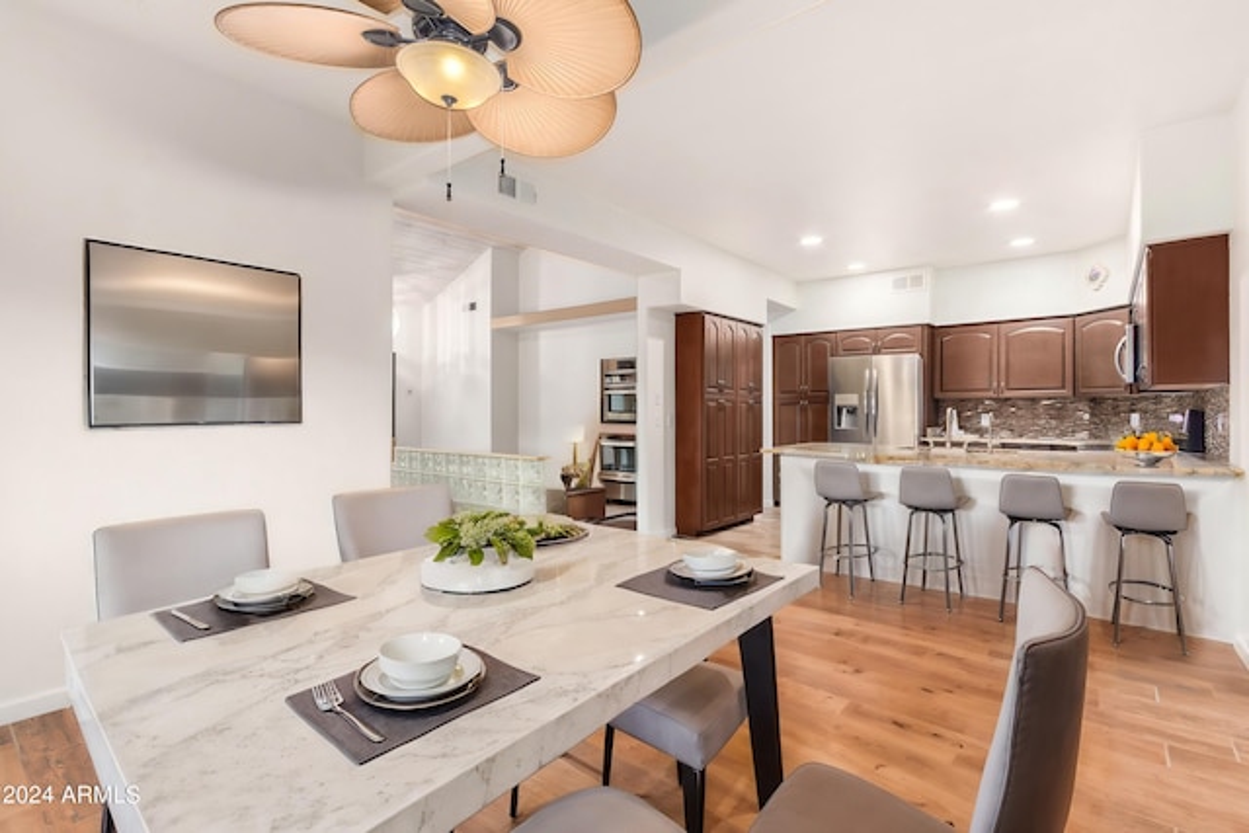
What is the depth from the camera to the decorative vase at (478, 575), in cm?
151.9
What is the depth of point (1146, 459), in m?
3.59
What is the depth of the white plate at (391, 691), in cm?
98.3
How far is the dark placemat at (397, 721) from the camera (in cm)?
91.3
